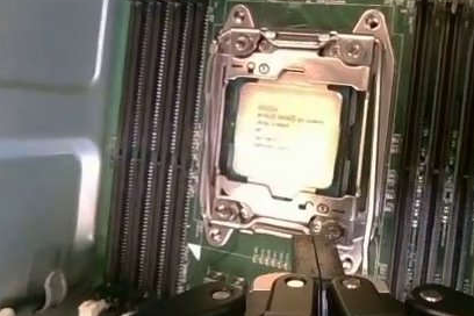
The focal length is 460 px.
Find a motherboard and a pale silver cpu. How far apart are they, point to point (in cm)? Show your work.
Motherboard: pixel (385, 45), depth ≈ 17.4 cm
Pale silver cpu: pixel (296, 138), depth ≈ 17.8 cm
Difference in the image plane ≈ 4.9 cm
Depth difference = 17.8 − 17.4 = 0.4 cm
Straight-line distance = √(difference in the image plane² + depth difference²) = √(4.9² + 0.4²) = 4.9 cm
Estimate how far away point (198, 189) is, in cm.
19.6
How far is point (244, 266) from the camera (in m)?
0.191
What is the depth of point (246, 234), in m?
0.190
